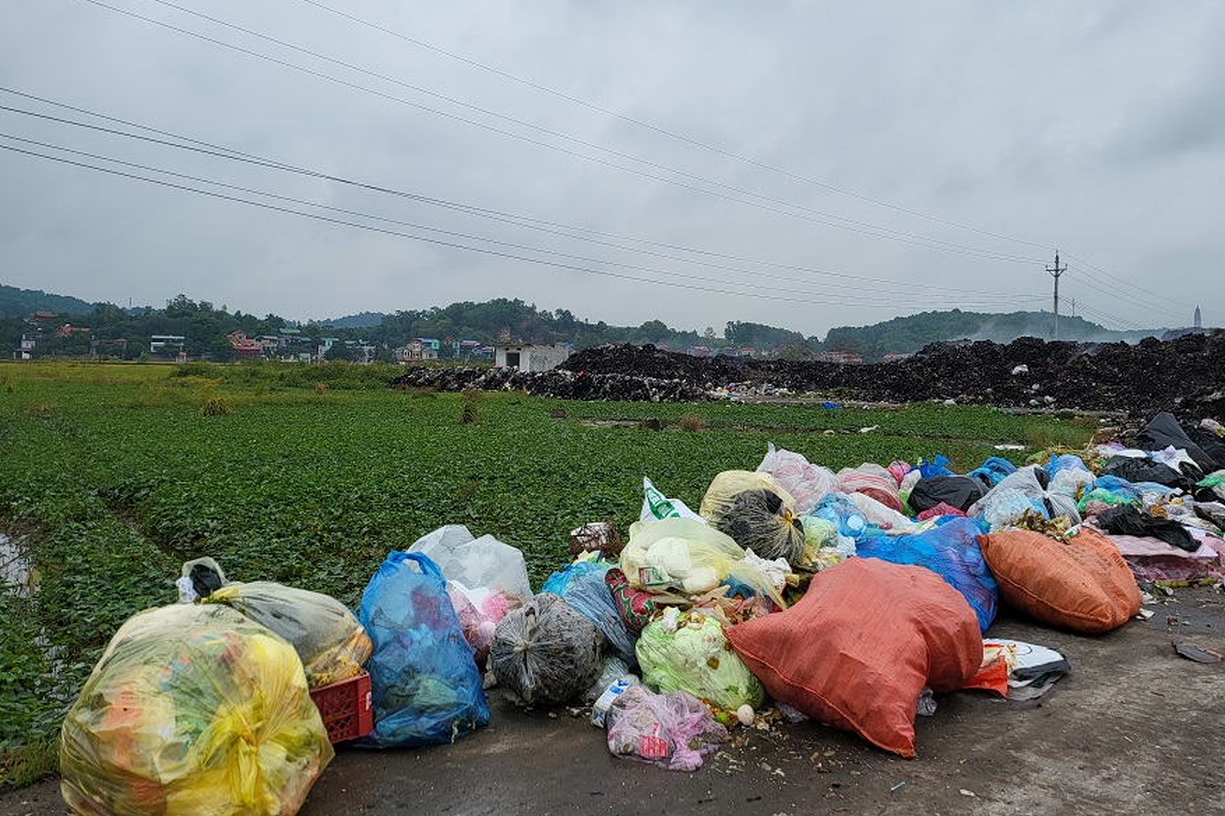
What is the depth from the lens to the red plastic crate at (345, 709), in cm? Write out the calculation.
Edge pixels: (311, 698), (370, 677)
True size across the view ≈ 25.2 cm
Size in pixels = √((370 − 311)² + (698 − 677)²) = 63 px
Focal length ≈ 800 px
Depth = focal length × true size ÷ size in pixels = 800 × 25.2 ÷ 63 = 320.0 cm
